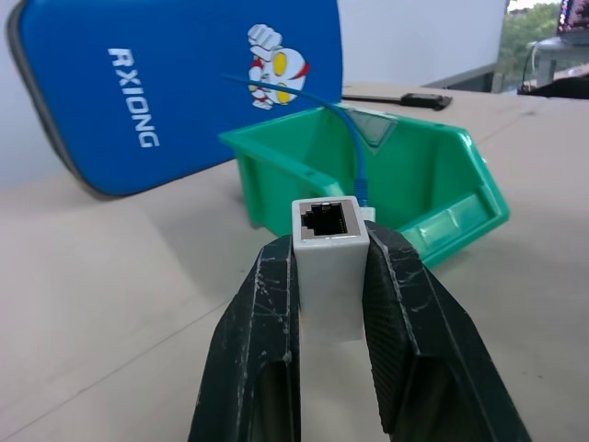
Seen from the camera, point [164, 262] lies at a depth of 0.27 meters.
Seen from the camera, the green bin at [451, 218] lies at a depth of 0.20 meters.
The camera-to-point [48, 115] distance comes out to 0.31 meters.
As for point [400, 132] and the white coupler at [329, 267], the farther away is point [400, 132].
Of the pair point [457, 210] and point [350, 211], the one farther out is point [457, 210].
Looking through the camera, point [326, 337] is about 0.10 meters away.
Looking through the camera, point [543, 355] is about 0.17 meters away.
